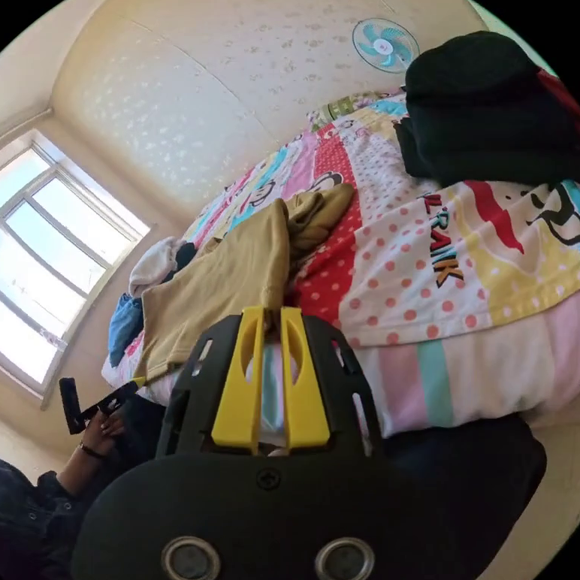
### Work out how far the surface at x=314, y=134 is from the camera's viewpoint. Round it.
1.15 metres

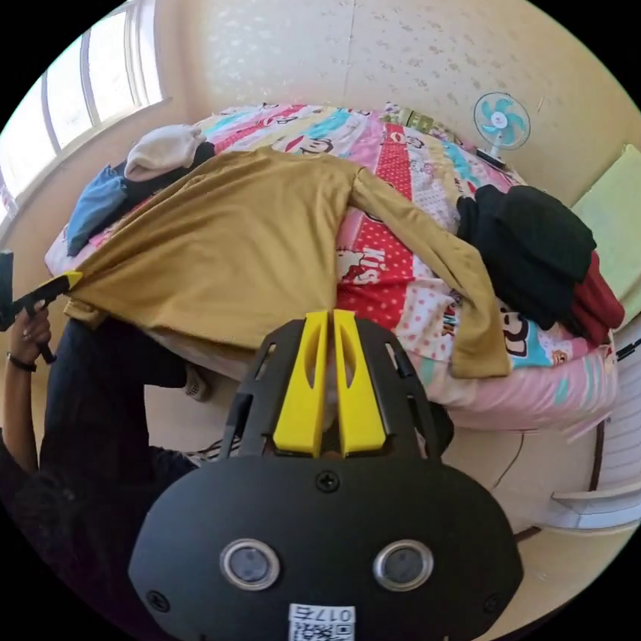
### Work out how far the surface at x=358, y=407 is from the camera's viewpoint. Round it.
0.07 metres

